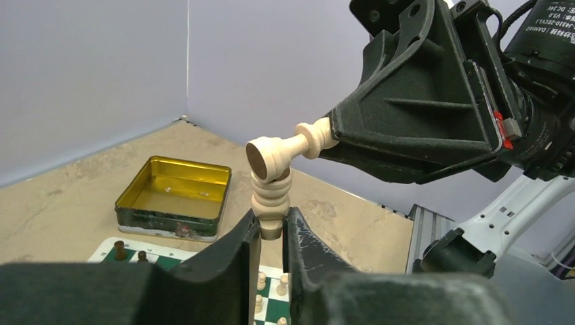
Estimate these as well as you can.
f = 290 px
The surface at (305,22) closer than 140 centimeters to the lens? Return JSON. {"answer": true}
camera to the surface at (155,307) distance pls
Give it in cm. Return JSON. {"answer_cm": 3.7}
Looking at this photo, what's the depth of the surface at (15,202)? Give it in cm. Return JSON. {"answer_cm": 49.8}
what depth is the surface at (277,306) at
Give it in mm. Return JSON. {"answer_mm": 432}
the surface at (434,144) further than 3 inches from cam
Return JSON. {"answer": true}
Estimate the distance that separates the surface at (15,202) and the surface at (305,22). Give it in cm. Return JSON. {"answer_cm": 66.1}
